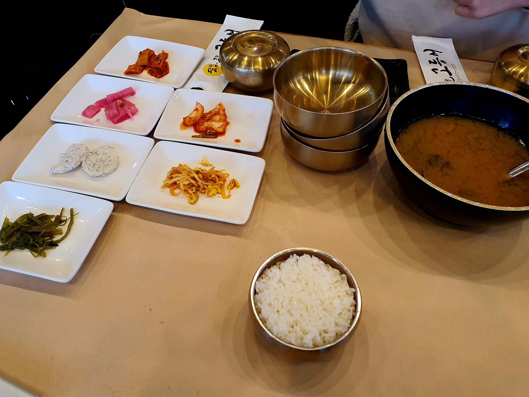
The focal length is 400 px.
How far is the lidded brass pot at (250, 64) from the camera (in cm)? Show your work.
Endpoints: (219, 54), (290, 54)
Physical size: about 11.7 cm
Size in pixels = 290 - 219 = 71 px
Depth = focal length * physical size / size in pixels = 400 * 11.7 / 71 = 65.9 cm
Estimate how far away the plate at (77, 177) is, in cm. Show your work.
Endpoints: (12, 179), (153, 141)
Physical size: about 20.2 cm
Size in pixels = sqrt((153 - 12)^2 + (179 - 141)^2) = 146 px
Depth = focal length * physical size / size in pixels = 400 * 20.2 / 146 = 55.3 cm
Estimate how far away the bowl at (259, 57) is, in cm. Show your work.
Endpoints: (219, 53), (290, 53)
Physical size: about 11.8 cm
Size in pixels = 290 - 219 = 71 px
Depth = focal length * physical size / size in pixels = 400 * 11.8 / 71 = 66.5 cm
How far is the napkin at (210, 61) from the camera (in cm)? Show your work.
Endpoints: (182, 87), (263, 21)
Physical size: about 18.7 cm
Size in pixels = sqrt((263 - 182)^2 + (87 - 21)^2) = 104 px
Depth = focal length * physical size / size in pixels = 400 * 18.7 / 104 = 71.9 cm
